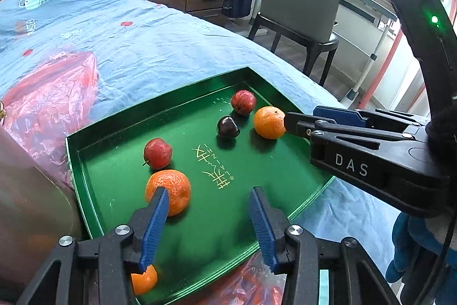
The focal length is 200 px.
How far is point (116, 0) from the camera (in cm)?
71.6
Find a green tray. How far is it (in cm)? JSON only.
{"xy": [210, 238], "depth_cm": 18.2}
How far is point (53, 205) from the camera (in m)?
0.115
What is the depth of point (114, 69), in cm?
33.1
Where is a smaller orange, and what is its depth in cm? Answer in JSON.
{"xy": [268, 119], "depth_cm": 24.0}
